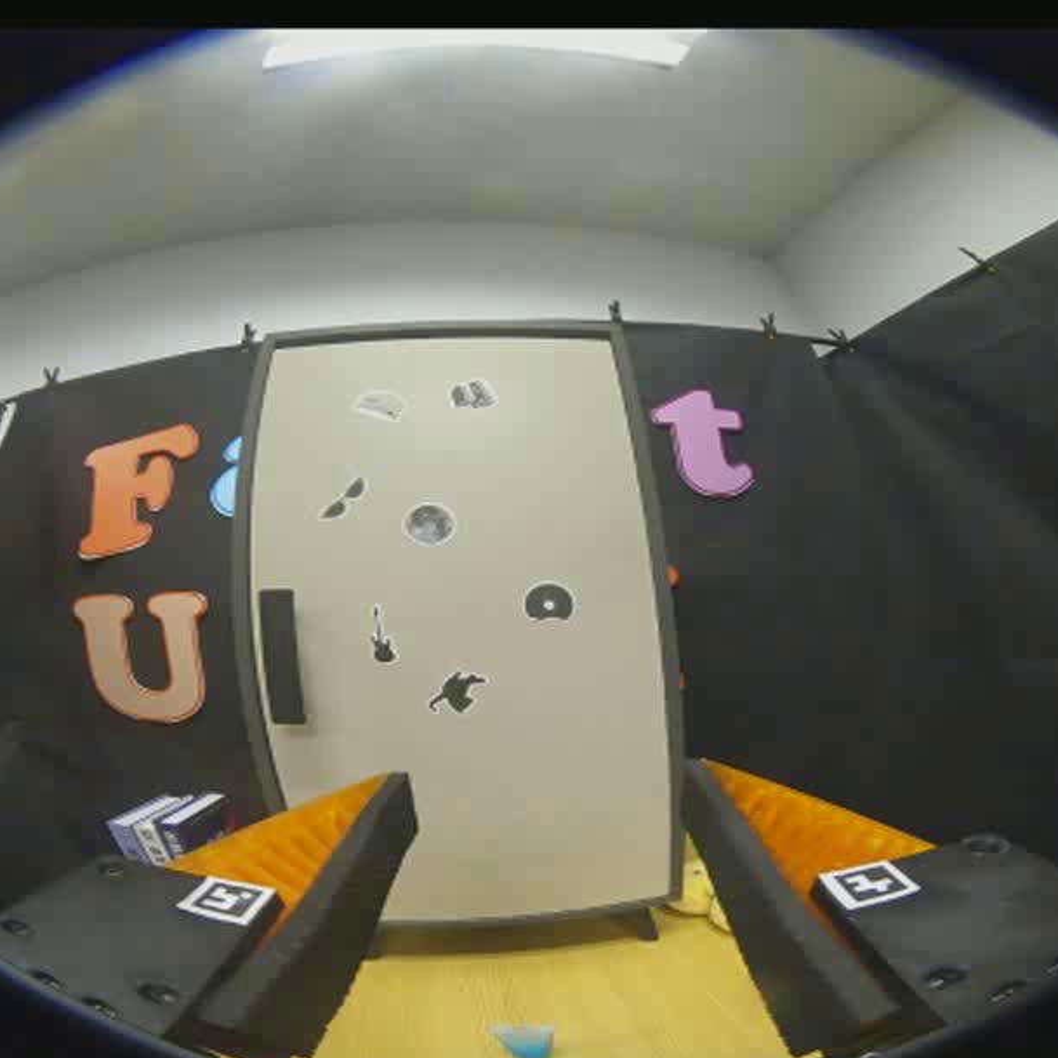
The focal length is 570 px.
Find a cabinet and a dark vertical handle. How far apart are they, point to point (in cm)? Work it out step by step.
Cabinet: pixel (462, 631), depth: about 51.1 cm
Dark vertical handle: pixel (280, 655), depth: about 46.8 cm
Gap across the image: about 16.3 cm
Depth gap = 51.1 - 46.8 = 4.3 cm
Straight-line distance = sqrt(gap across the image^2 + depth gap^2) = sqrt(16.3^2 + 4.3^2) = 16.9 cm
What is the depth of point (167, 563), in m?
0.904
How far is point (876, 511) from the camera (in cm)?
112.3
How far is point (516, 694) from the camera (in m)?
0.513
